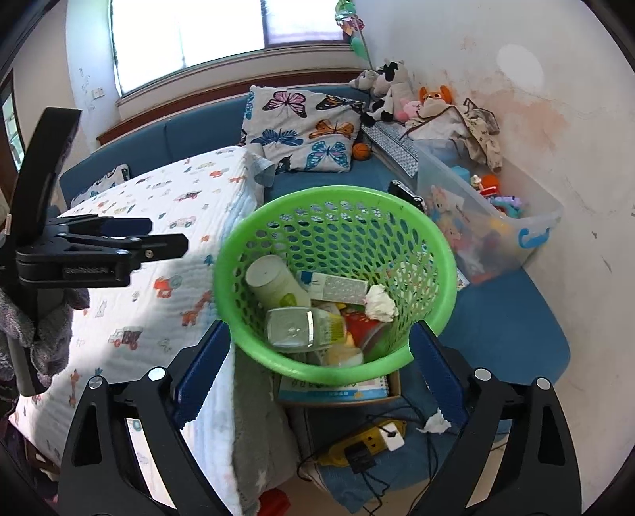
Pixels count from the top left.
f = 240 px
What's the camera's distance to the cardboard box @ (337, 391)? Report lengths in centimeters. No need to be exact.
36 cm
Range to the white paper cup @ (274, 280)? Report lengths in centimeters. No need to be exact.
29 cm
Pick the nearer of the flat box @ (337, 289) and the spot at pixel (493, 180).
the flat box @ (337, 289)
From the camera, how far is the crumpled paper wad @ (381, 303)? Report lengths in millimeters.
367 mm
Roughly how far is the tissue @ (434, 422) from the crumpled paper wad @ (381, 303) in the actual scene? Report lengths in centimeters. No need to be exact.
26 cm
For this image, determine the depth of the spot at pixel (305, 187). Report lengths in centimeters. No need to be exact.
97 cm
